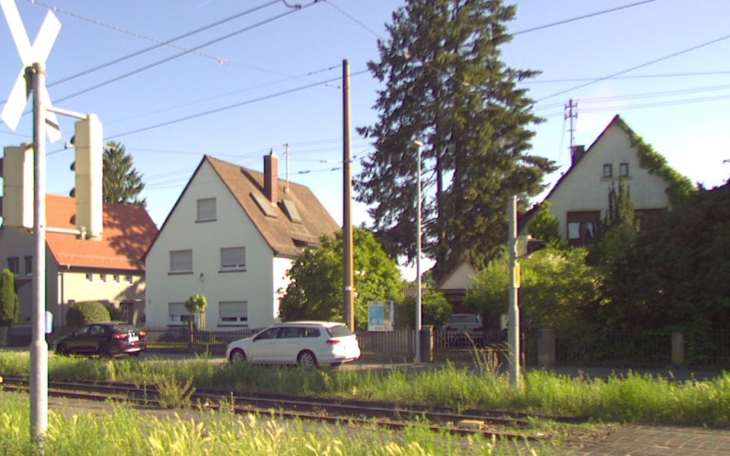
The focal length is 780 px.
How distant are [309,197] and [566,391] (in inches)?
1528

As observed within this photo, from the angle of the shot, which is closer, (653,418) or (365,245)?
(653,418)

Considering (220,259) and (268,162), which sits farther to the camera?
(268,162)

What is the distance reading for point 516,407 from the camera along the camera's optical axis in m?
13.0

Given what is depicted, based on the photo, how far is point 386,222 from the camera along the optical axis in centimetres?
5985

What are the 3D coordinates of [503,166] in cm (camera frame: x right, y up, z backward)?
(903, 390, -5618)

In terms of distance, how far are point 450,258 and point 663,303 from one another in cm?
3102

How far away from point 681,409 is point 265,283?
92.7 feet

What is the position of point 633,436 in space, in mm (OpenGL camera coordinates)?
(3242, -2526, -10236)

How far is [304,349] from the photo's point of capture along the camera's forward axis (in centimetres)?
2402

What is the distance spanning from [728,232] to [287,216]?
84.4 ft

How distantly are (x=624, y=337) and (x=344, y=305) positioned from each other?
8846 mm

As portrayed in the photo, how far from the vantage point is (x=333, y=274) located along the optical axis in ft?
100

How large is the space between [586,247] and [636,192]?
3465mm

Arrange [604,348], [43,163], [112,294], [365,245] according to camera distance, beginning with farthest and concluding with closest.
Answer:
[112,294]
[365,245]
[604,348]
[43,163]

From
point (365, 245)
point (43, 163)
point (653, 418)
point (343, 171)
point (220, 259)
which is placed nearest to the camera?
point (43, 163)

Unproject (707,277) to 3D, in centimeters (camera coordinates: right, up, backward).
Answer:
(855, -131, -2200)

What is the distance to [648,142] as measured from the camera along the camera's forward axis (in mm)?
37220

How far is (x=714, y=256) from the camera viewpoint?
21975mm

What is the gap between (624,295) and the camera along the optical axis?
76.5 feet

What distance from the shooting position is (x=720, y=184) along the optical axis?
24.4 meters

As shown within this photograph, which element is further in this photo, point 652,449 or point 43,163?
point 652,449

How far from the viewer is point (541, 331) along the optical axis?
92.3ft
